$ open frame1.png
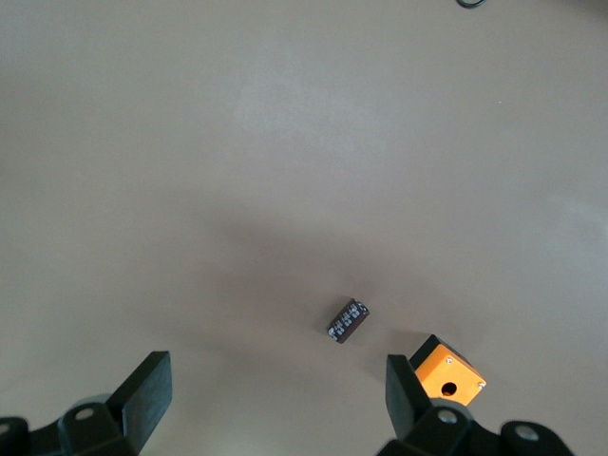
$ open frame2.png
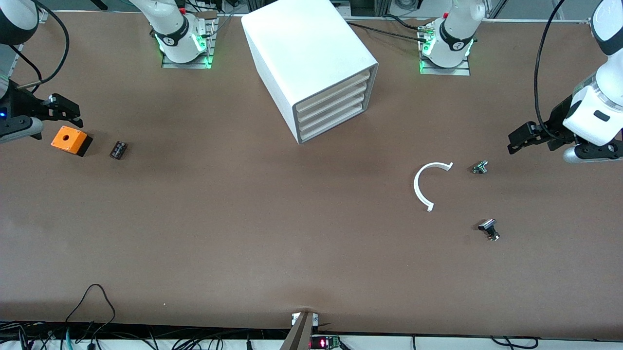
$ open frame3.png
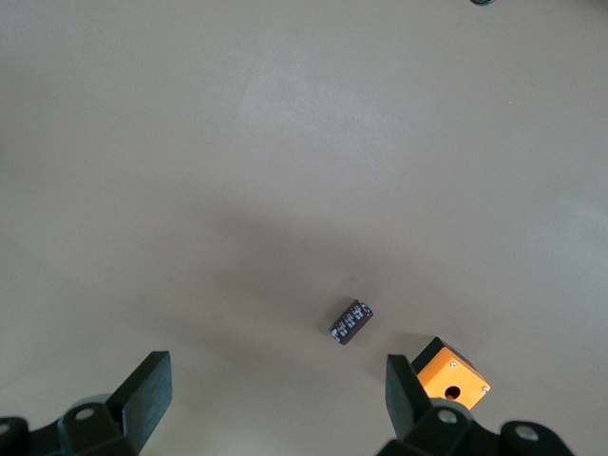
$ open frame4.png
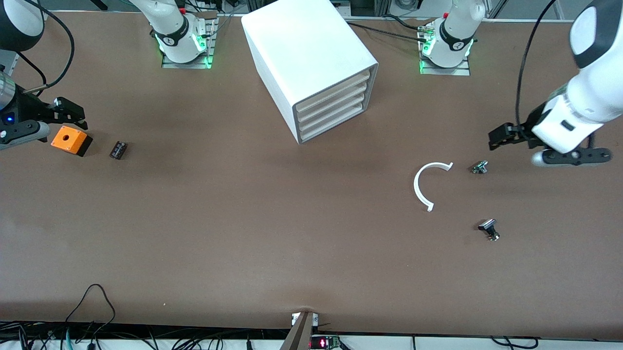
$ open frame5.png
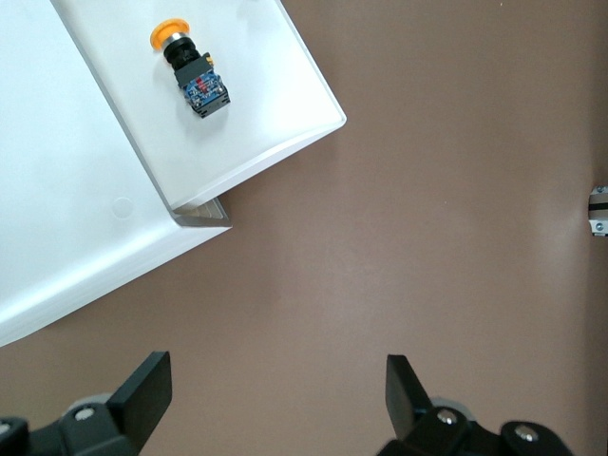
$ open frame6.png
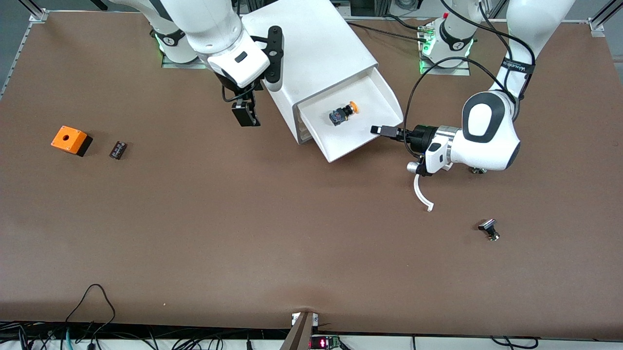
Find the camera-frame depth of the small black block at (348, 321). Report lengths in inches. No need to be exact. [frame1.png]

It's 20 inches away.

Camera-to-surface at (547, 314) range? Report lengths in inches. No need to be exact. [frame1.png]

The camera is 21 inches from the surface at (547, 314).

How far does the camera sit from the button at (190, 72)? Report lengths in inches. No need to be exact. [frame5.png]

13 inches or so.

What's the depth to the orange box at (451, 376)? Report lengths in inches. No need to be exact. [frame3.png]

19 inches or so.

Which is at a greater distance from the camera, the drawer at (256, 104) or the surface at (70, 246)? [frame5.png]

The drawer at (256, 104) lies farther out.

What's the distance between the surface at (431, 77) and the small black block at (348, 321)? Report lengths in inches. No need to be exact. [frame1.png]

I'd say 14 inches.

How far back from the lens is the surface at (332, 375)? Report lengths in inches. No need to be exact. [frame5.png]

It's roughly 22 inches from the lens.

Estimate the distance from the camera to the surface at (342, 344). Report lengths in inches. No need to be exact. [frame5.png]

The camera is 22 inches from the surface at (342, 344).

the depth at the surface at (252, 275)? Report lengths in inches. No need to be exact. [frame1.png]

Looks like 21 inches.

